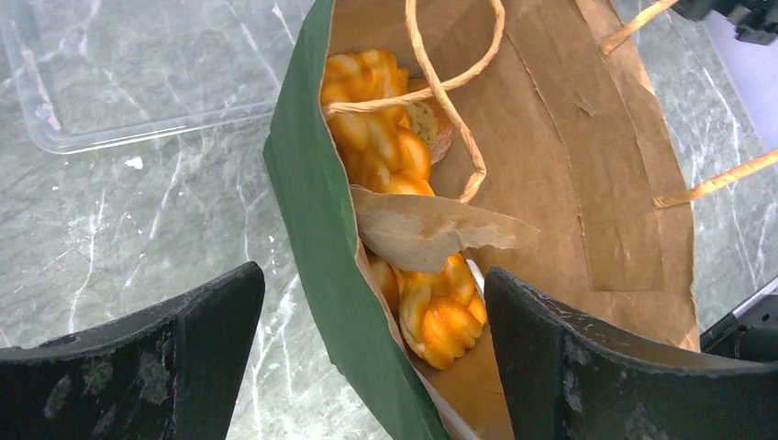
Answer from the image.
The horizontal direction the brown bun at (x=430, y=123) must move in the image to reach the paper bag at (x=560, y=222) is right.
The paper bag at (x=560, y=222) is the target; the vertical direction the brown bun at (x=430, y=123) needs to travel in the image is down.
